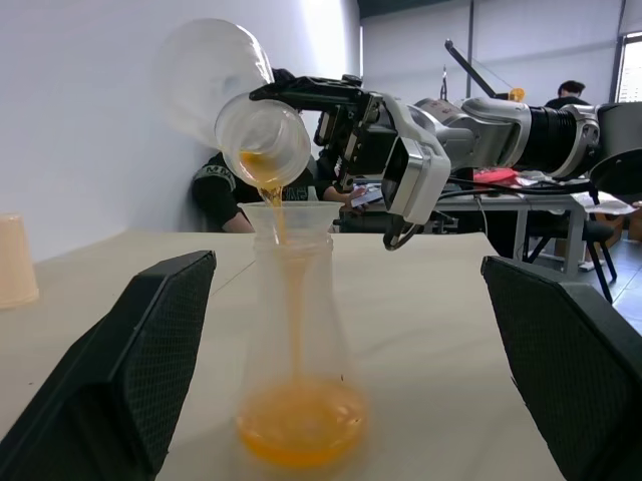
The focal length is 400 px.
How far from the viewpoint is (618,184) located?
0.32 metres

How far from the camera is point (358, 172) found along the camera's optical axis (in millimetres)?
272

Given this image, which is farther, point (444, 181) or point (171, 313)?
point (444, 181)

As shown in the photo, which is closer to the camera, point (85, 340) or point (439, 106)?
point (85, 340)

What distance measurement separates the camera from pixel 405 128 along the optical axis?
0.813 ft

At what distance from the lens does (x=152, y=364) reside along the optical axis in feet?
0.21

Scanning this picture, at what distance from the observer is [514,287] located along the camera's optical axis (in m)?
0.08

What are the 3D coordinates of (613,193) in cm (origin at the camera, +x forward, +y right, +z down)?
(33.2, 25.0, -4.1)

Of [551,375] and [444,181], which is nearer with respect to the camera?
[551,375]

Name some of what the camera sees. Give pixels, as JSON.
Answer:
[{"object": "funnel", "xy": [292, 215]}]

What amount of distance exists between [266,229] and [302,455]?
0.13 metres

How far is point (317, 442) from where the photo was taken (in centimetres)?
23.7

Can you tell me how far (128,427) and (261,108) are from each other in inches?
8.25

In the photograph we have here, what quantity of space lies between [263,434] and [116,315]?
0.21 meters

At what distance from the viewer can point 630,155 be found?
0.990 feet

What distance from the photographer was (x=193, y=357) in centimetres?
8.4

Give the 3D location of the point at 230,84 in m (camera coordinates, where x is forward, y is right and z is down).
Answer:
(0.272, -0.062, -0.109)
